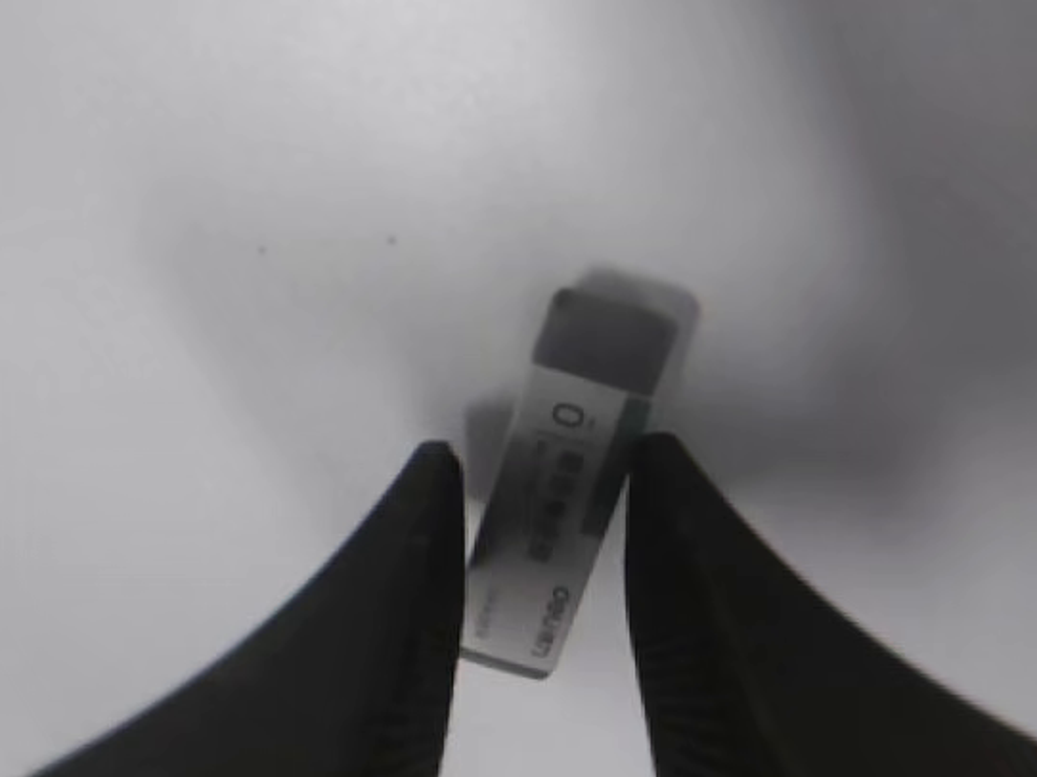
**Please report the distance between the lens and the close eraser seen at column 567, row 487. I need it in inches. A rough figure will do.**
5

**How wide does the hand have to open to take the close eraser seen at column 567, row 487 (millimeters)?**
15

